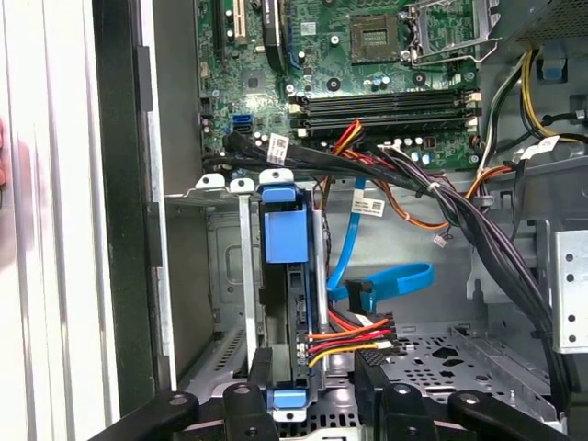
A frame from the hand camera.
The difference in camera distance, the spot at column 302, row 58 minus the spot at column 551, row 206, is 9 cm.
The disk at column 283, row 234 lies at roughly 19 cm from the camera.
The range from the camera to the spot at column 91, row 375 is 36 cm.
The z-distance from the camera to the spot at column 289, row 103 is 31 cm.
The depth of the spot at column 323, row 369 is 19 cm.
The range from the camera to the spot at column 463, row 211 is 25 cm.
The distance from the disk at column 283, row 234 to the spot at column 302, row 58 is 20 cm.
